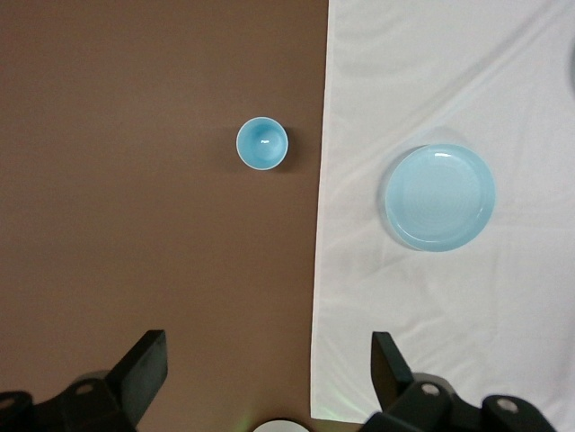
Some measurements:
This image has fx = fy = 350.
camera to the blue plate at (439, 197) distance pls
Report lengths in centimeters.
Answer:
Depth: 59 centimeters.
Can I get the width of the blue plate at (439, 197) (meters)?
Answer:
The blue plate at (439, 197): about 0.19 meters.
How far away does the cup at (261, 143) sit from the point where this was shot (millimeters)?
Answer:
It's 589 millimeters away.
